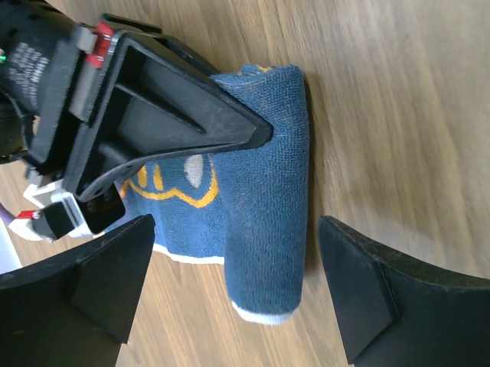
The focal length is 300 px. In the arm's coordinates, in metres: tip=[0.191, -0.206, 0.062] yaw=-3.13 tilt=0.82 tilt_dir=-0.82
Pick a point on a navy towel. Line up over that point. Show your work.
Navy towel: at (268, 192)
Where the gripper would land: (252, 211)
Gap right in the picture: about 0.008 m
Gap up in the picture: about 0.011 m
Picture right, in the arm's axes = (cos(yaw), sin(yaw)) = (cos(-3.13), sin(-3.13)) = (-1.000, -0.012)
Picture up, in the arm's axes = (-sin(yaw), cos(yaw)) = (0.012, -1.000)
Move = gap right * picture right + gap up * picture up = 0.008 * (-1.000, -0.012) + 0.011 * (0.012, -1.000) = (-0.008, -0.011) m
Goal = tip + move = (0.191, -0.206) + (-0.008, -0.011) = (0.183, -0.217) m
Distance to move = sqrt((-0.008)^2 + (-0.011)^2) = 0.014 m
Lined up before the move (within 0.02 m)? 0.014 < 0.02, so yes
